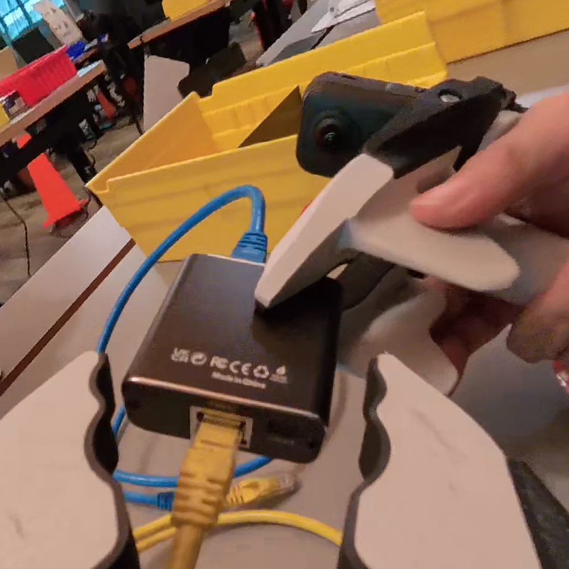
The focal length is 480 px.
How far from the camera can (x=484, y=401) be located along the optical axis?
259 mm

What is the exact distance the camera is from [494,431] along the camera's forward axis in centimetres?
24.3

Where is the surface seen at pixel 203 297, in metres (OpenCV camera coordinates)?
(-0.025, 0.006, 0.142)

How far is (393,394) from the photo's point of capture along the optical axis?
106mm

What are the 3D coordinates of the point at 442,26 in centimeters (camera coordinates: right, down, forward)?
(18.4, -29.2, 69.6)

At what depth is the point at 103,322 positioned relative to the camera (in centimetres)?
48.9

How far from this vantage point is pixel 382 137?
16.7 centimetres

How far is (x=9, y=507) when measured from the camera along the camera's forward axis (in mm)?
68

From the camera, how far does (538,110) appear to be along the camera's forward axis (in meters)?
0.177

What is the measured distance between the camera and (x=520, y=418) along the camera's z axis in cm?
24.4

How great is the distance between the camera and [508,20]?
0.670 meters
